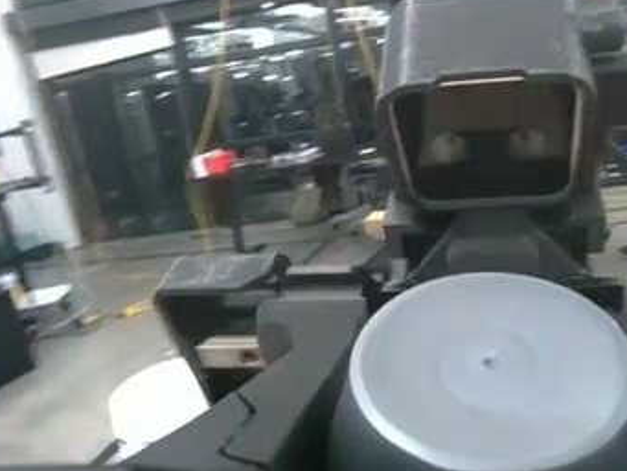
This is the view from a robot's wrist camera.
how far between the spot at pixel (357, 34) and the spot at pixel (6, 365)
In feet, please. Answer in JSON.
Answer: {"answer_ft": 10.8}
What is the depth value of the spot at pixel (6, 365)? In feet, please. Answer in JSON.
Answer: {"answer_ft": 12.1}
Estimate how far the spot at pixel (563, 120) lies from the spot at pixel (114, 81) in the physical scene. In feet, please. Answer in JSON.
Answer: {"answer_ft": 18.9}
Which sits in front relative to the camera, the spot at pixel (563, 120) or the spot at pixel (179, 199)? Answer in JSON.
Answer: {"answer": "spot at pixel (563, 120)"}
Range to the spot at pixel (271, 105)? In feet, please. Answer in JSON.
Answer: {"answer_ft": 16.9}
